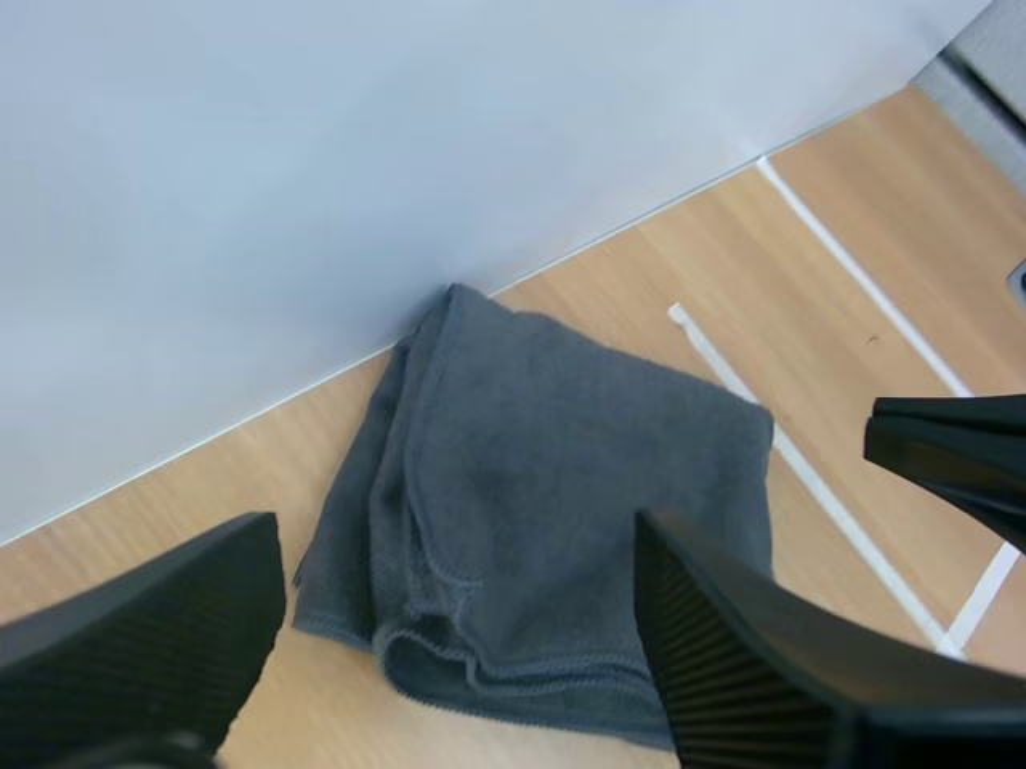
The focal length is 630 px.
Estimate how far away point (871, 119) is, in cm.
54.1
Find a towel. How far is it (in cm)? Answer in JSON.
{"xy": [537, 513], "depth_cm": 28.6}
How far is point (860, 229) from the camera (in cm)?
47.1
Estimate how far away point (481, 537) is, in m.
0.270
